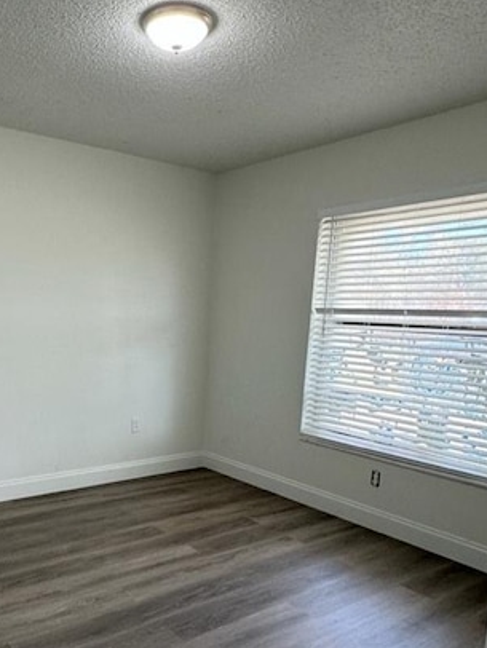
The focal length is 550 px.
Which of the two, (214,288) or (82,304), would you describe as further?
(214,288)

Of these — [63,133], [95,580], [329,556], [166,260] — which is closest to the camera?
[95,580]

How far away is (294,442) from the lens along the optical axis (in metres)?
4.17

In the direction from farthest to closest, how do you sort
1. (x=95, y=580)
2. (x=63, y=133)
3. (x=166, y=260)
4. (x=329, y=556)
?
(x=166, y=260) → (x=63, y=133) → (x=329, y=556) → (x=95, y=580)

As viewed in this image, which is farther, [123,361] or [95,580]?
[123,361]

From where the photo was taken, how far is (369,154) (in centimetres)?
388

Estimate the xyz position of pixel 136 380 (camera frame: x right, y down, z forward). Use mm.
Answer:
(-884, 482, 4364)

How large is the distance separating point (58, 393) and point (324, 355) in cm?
194

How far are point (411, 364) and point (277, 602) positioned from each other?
1699mm

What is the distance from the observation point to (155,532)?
3260mm

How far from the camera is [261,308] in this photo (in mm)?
4483

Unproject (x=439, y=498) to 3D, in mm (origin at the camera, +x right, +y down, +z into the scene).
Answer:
(1132, 1068, 3384)

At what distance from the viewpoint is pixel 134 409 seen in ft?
14.3

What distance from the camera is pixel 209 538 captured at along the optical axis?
3.25 meters

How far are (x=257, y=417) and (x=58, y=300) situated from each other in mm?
1812

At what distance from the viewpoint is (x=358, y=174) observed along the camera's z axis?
3.92 m

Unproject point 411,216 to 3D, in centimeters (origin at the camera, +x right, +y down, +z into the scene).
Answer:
(95, -59, 368)

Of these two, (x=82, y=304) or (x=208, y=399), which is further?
(x=208, y=399)

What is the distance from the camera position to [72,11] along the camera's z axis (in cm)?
232

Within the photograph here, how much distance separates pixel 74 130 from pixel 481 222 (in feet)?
8.21

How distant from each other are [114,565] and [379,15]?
2753mm

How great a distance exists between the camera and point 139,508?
3656mm

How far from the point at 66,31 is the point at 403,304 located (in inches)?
93.3
